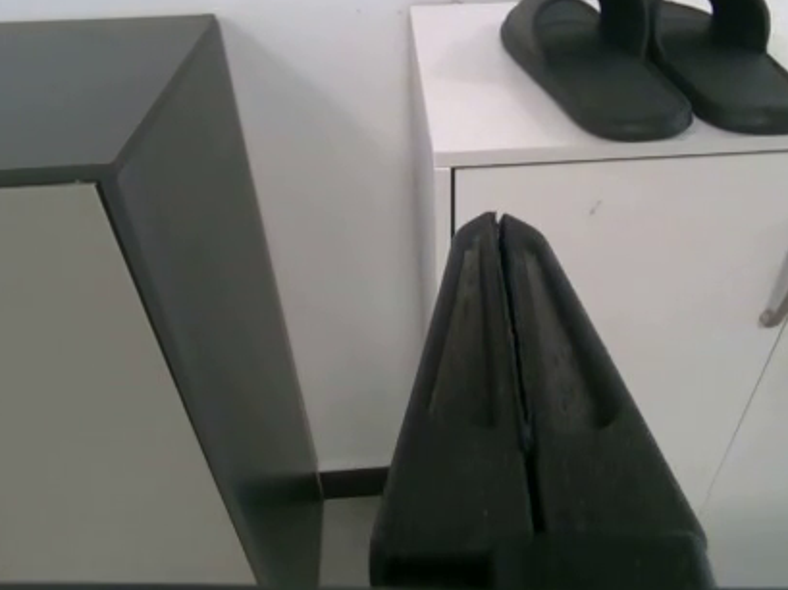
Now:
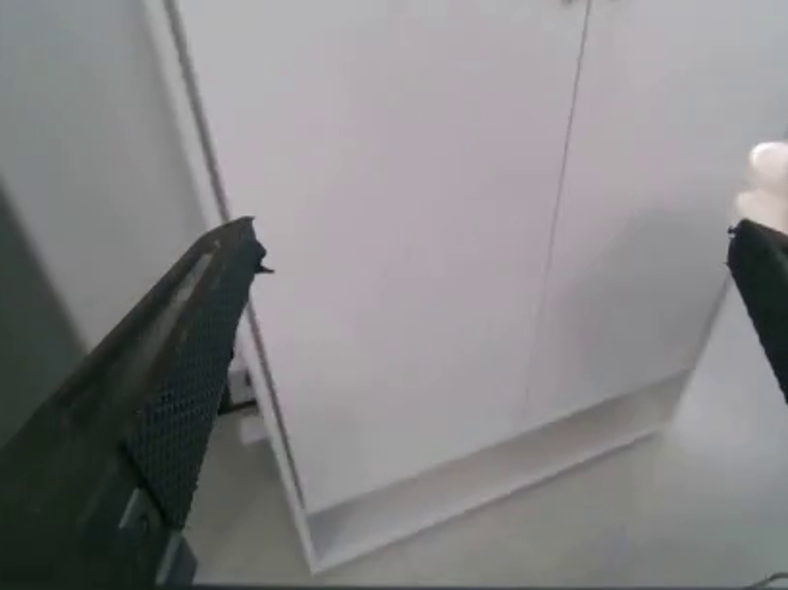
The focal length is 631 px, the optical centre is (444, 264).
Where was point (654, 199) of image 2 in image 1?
out of view
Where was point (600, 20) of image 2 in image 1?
out of view
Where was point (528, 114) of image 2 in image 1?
[711, 391]
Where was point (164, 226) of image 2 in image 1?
[393, 341]
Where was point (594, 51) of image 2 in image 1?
[782, 356]
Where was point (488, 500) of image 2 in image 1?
out of view
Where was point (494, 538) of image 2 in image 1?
out of view
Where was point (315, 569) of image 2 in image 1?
out of view
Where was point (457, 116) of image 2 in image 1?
[649, 389]
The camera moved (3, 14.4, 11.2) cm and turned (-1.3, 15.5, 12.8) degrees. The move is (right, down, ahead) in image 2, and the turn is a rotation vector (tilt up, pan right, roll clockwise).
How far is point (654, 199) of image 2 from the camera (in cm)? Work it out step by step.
Same point in image 1: out of view, so can't triangulate
Depth by eye ≈ 50.2 cm
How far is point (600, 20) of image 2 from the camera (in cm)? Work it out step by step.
Same point in image 1: out of view, so can't triangulate
Depth by eye ≈ 37.4 cm
